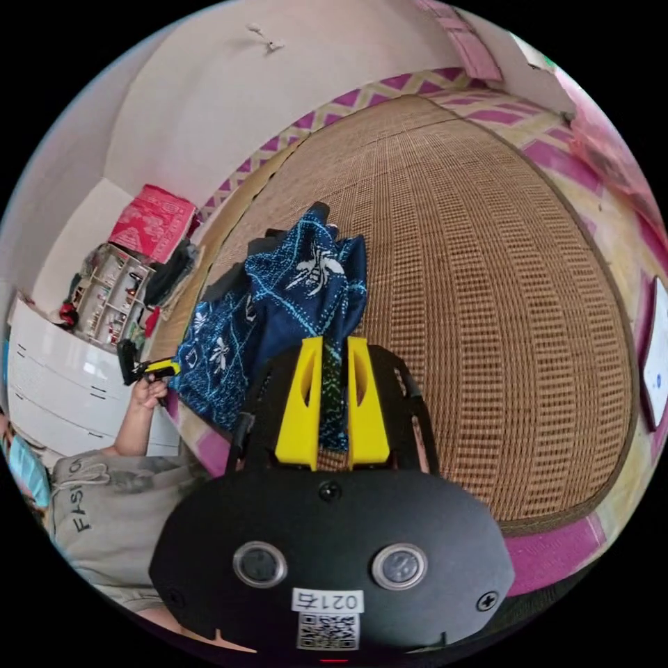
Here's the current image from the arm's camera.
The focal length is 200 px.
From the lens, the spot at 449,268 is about 0.151 m away.
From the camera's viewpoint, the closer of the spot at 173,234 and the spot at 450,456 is the spot at 450,456.
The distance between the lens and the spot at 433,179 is 0.191 m.
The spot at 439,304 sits 0.147 m from the camera.
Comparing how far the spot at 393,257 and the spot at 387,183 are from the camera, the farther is the spot at 387,183.
